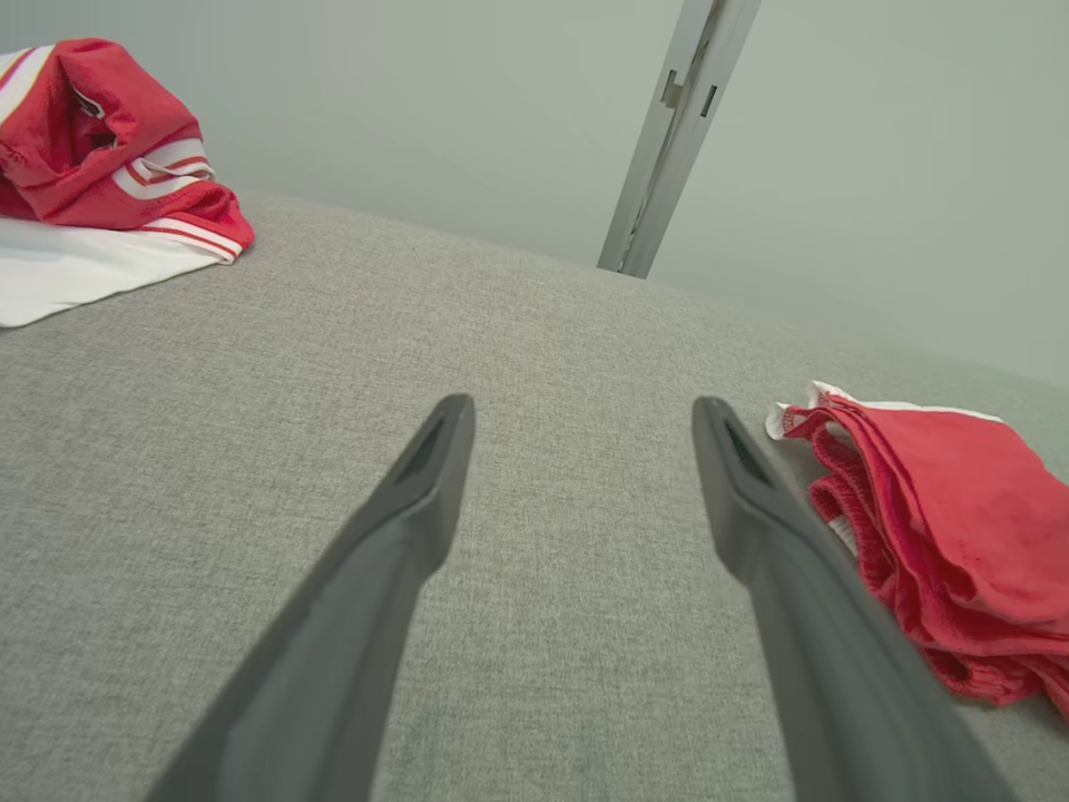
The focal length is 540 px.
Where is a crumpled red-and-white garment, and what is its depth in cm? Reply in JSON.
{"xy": [67, 146], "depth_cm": 25.3}
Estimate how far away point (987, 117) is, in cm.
67.7
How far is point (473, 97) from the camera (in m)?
0.617
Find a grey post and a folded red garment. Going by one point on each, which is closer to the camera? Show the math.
Grey post: at (673, 134), depth ≈ 67.1 cm
Folded red garment: at (979, 557), depth ≈ 19.7 cm
Compare the depths: 19.7 < 67.1
Answer: folded red garment
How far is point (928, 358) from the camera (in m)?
0.496
